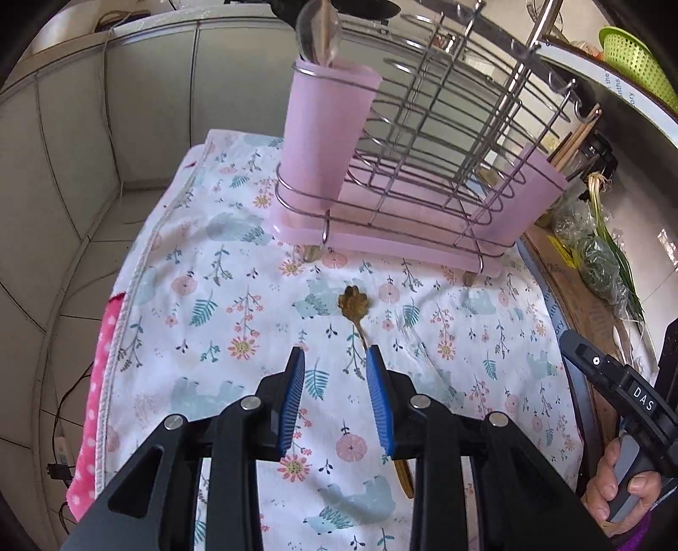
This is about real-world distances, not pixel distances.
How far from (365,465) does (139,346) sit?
18.4cm

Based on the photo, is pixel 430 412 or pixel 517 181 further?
pixel 517 181

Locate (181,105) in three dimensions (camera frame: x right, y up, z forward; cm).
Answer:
(-54.1, 63.9, 62.1)

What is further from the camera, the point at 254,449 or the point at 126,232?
the point at 126,232

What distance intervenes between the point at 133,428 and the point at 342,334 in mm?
177

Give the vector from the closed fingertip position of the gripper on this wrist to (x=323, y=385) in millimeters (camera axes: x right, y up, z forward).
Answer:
(-9, -36, 49)

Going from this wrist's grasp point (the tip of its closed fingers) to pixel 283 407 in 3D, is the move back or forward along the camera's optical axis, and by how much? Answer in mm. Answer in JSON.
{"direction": "back", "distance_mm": 54}

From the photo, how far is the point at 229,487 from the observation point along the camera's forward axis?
0.140ft

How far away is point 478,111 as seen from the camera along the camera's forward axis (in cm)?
76.4

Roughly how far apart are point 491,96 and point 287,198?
108.0 centimetres

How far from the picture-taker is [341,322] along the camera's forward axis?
21.2 cm

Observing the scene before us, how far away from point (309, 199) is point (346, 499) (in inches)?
8.98

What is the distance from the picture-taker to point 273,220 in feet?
0.72

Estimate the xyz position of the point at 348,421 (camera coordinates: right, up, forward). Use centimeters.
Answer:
(0.9, -9.4, 16.7)

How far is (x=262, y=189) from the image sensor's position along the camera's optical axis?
0.899ft

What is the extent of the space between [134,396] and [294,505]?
0.13m

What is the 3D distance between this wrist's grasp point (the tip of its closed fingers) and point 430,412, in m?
0.07

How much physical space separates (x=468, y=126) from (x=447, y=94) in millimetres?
177

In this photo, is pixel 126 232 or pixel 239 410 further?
pixel 126 232

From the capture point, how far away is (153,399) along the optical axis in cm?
13.4

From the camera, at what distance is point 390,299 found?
0.23 meters

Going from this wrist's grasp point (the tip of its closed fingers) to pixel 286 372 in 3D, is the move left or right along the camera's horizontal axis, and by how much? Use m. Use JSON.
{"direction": "left", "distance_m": 0.019}

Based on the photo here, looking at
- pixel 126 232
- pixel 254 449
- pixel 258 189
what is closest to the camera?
pixel 254 449

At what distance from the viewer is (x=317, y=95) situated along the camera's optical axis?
130 mm

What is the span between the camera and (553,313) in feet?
1.03

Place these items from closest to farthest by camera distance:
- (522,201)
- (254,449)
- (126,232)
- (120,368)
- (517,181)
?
(254,449) → (120,368) → (517,181) → (522,201) → (126,232)

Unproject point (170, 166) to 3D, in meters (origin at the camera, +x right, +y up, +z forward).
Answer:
(-0.668, 0.492, 0.814)
